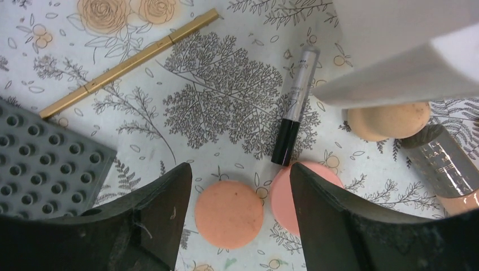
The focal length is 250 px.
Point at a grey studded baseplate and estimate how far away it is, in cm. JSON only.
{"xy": [55, 164], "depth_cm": 17.9}
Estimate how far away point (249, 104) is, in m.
0.190
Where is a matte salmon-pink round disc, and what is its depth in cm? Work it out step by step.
Pixel: (228, 208)
Opposite edges: (229, 180), (229, 248)
Apparent size = 248 - 180 = 68 px
True size ≈ 5.2 cm
Distance = focal length · true size / apparent size = 250 · 5.2 / 68 = 19.1 cm
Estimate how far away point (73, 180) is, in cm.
18.0
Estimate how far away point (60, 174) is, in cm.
18.0
